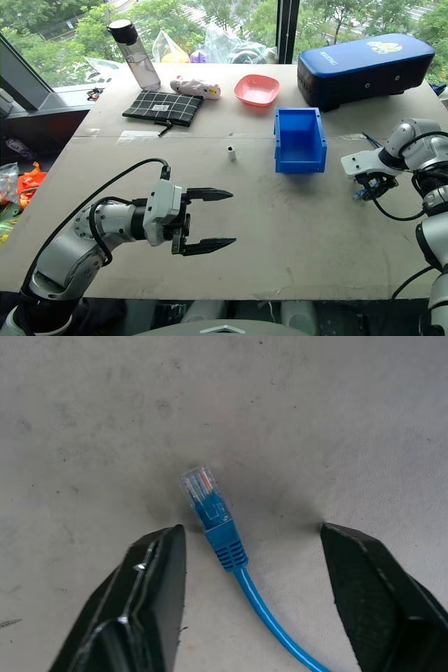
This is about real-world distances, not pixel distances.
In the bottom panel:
1. Point 136,567 from point 168,391, distance?
About 2.2 inches.
2. Length of the straight line joining point 153,563 and point 218,584?
About 1.9 inches.
3. what is distance of point 290,621 to the camera
About 4.6 inches.
4. In the actual world, point 290,621 is how far from point 245,372?
About 3.9 inches.
5. What depth does the camera see point 136,567 at?
About 2.6 inches.
6. Camera-to-point 168,391 range?
About 3.5 inches.
7. Camera distance of point 74,494?
About 3.9 inches.
8. Range to point 218,584?
About 4.4 inches.
